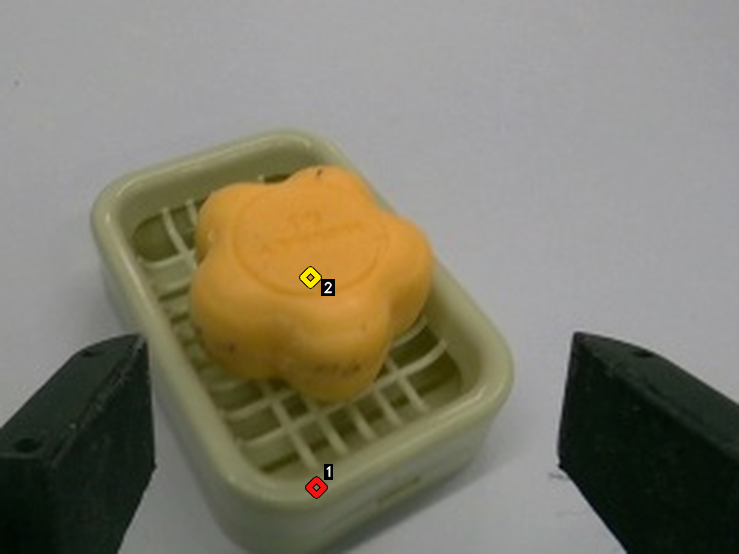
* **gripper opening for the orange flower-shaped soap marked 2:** 6.1 cm
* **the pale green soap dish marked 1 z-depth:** 13.8 cm
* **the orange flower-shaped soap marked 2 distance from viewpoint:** 14.5 cm
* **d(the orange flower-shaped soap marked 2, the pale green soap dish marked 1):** 4.9 cm
